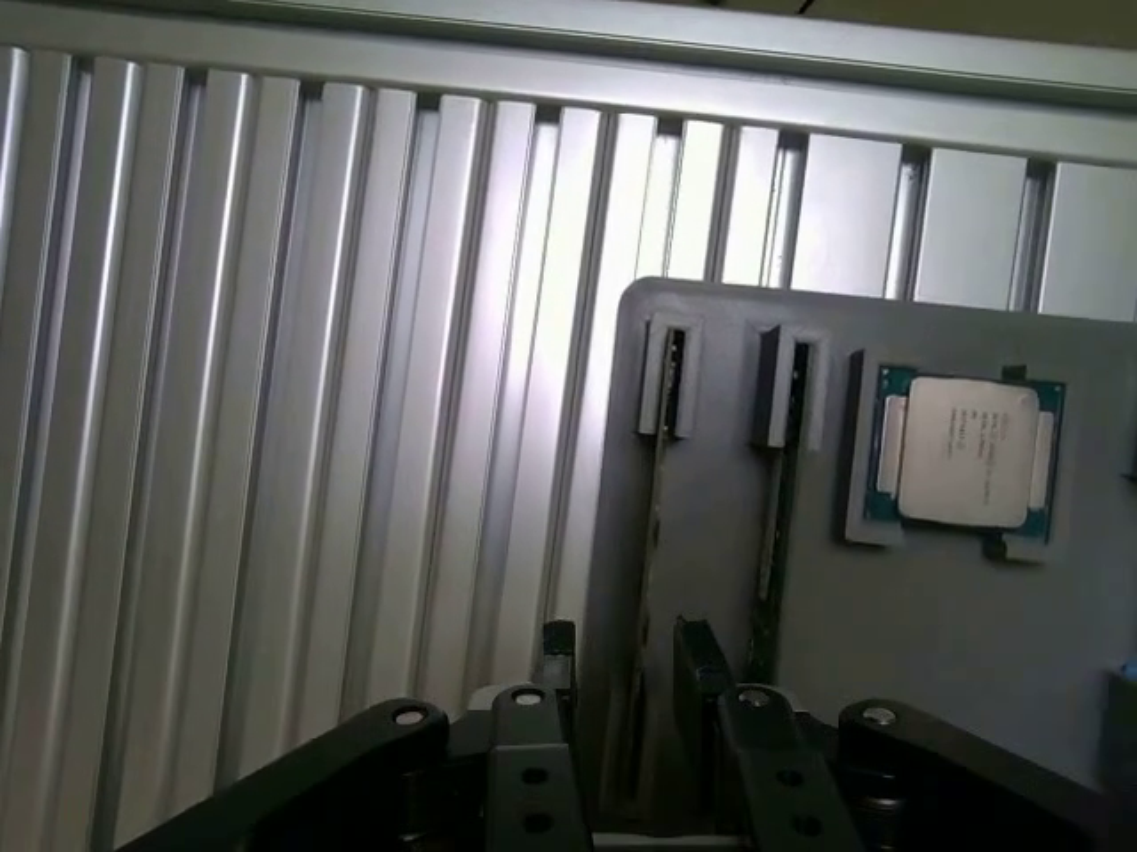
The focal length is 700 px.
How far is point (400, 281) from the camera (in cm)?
23.3
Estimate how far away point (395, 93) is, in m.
0.23
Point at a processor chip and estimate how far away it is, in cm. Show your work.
Pixel: (969, 430)
Endpoints: (960, 523), (977, 380)
Span in the image = √((977 − 960)² + (523 − 380)²) = 144 px
Real span ≈ 4.2 cm
Distance from the camera = focal length × real span ÷ span in the image = 700 × 4.2 ÷ 144 = 20.4 cm
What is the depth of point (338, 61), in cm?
23.2
